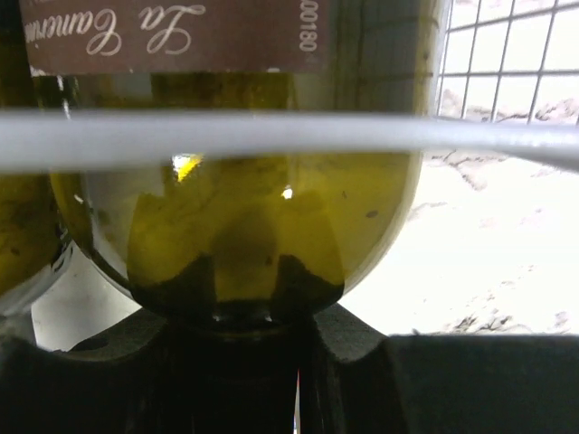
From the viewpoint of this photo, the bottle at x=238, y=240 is 7.7 centimetres away.
